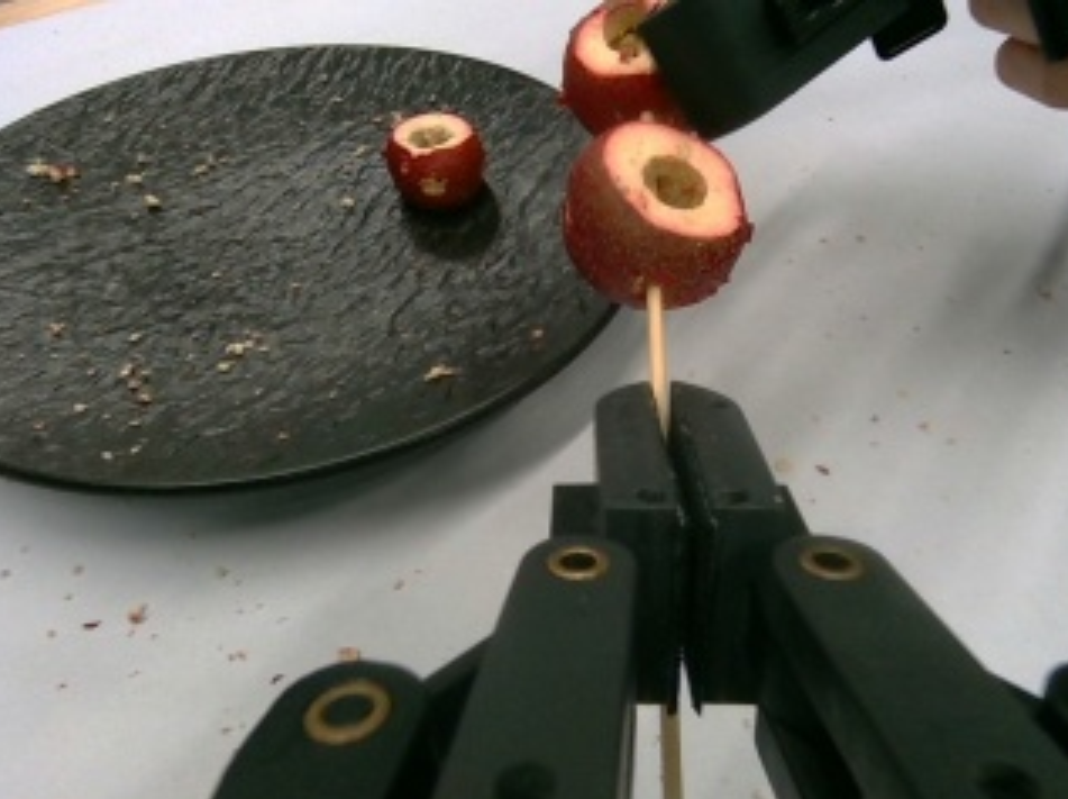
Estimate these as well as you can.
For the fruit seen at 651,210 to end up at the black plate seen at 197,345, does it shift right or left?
Left

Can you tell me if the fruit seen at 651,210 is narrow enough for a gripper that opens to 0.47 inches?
No

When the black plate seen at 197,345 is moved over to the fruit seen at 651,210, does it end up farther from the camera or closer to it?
Closer

